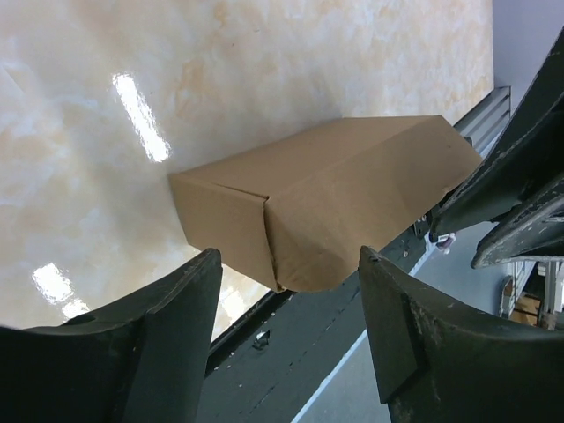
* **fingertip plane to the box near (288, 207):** 0.021 m
